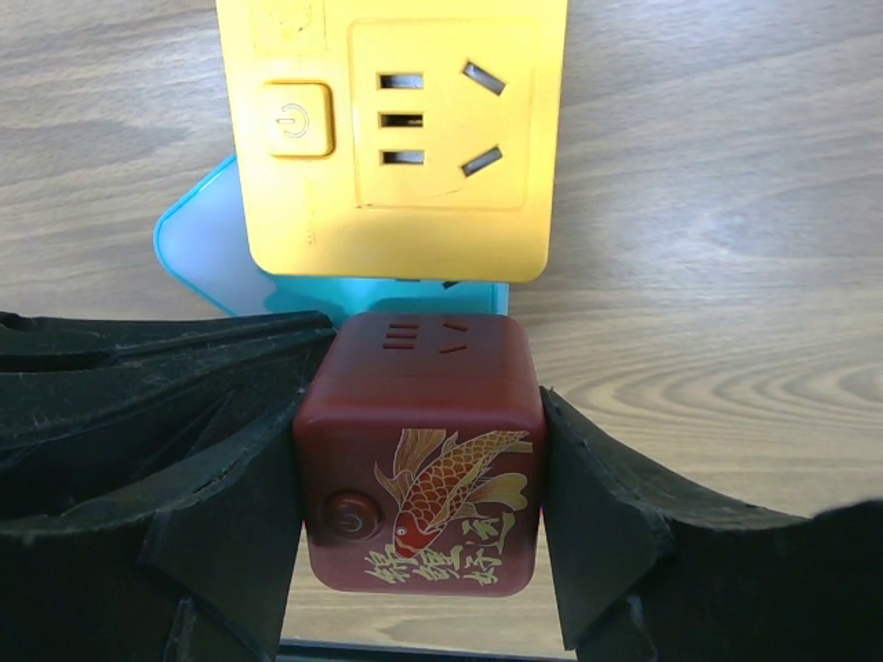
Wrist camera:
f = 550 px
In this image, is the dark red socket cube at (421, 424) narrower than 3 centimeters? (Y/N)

N

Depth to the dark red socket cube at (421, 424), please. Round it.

12 centimeters

